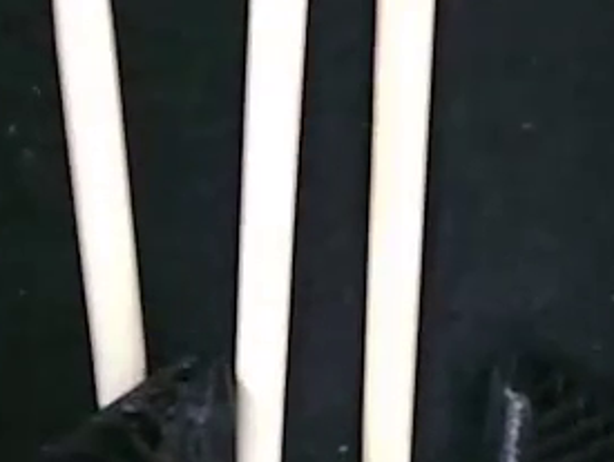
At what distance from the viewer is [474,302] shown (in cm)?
11.7

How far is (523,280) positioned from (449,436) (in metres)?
0.02

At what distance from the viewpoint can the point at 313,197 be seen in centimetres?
11.3

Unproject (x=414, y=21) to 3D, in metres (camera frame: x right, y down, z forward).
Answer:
(0.011, -0.022, 0.106)

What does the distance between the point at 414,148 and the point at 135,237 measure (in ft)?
0.11

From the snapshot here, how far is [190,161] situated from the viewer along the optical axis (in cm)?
11.1

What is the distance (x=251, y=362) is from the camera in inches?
4.69

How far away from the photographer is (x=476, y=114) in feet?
0.36

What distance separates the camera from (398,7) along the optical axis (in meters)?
0.10

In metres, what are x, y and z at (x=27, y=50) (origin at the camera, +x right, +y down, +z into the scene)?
(-0.029, -0.019, 0.107)

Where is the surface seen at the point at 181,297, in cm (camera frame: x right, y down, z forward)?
(-1.4, 0.8, 11.7)

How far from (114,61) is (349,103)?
25 mm

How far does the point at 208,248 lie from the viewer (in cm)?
11.5

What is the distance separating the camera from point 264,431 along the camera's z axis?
4.82 inches

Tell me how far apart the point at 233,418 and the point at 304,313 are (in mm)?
15

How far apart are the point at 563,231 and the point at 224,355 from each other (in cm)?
4.2

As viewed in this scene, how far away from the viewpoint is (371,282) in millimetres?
116
